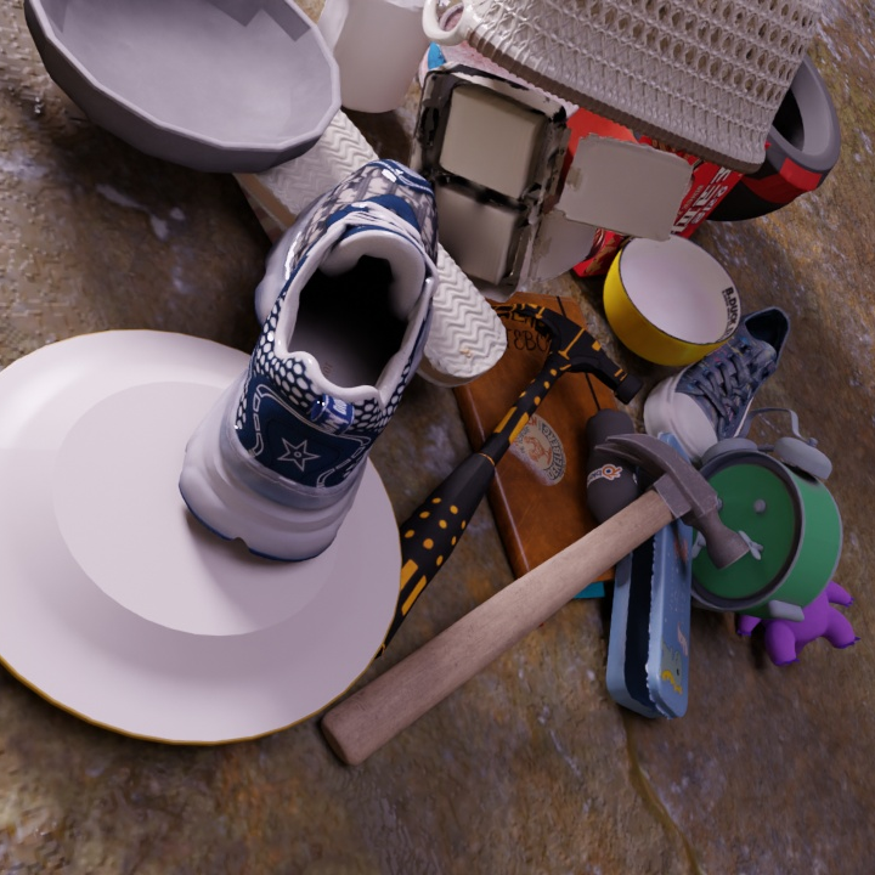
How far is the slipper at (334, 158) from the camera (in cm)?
72.2
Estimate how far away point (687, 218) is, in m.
0.927
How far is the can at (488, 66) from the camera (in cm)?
91.8
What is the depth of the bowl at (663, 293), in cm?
93.8
